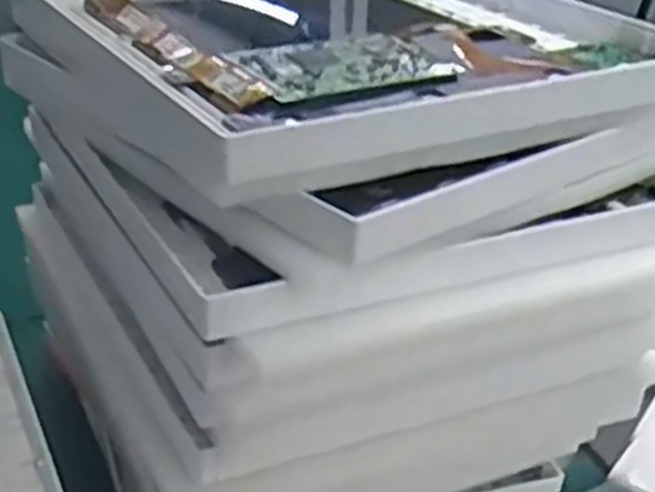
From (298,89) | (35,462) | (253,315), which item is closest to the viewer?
(253,315)

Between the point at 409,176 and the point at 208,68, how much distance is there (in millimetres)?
107

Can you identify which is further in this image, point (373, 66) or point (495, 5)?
point (495, 5)

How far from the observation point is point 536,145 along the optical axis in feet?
1.388

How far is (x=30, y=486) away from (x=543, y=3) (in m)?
0.374

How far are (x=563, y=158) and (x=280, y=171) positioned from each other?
13.7 centimetres

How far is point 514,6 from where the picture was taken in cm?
55.8

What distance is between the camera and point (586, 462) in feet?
1.974

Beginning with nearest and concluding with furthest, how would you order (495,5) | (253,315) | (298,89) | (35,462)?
1. (253,315)
2. (298,89)
3. (35,462)
4. (495,5)

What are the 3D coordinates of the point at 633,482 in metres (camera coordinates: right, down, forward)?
(0.175, 0.136, 0.560)

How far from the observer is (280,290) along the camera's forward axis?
0.366 metres

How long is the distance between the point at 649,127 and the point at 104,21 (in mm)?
286

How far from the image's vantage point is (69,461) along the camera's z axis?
1.661ft

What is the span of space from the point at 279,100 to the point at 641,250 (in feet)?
0.577

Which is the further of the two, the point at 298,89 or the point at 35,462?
the point at 35,462

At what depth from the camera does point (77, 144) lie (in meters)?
0.498

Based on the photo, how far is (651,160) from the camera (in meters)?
0.469

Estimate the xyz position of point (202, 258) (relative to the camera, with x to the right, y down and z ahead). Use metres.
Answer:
(-0.053, 0.005, 0.405)

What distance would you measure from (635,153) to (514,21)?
0.125 metres

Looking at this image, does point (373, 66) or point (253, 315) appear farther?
point (373, 66)

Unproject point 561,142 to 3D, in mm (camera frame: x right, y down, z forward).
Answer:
(99, -43, 428)

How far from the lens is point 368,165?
1.263ft

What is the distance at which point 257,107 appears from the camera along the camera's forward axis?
0.399 metres
